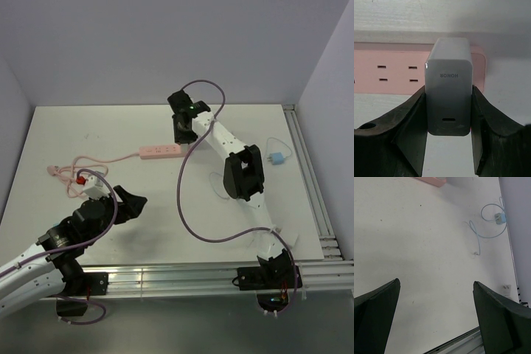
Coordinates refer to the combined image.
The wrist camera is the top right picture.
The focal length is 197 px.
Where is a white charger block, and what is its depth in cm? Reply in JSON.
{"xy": [448, 71], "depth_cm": 11.6}
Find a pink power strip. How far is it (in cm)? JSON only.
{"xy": [357, 74], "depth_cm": 17.6}
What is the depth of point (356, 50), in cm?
16.9
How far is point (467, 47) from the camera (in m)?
0.14
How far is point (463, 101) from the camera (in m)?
0.12
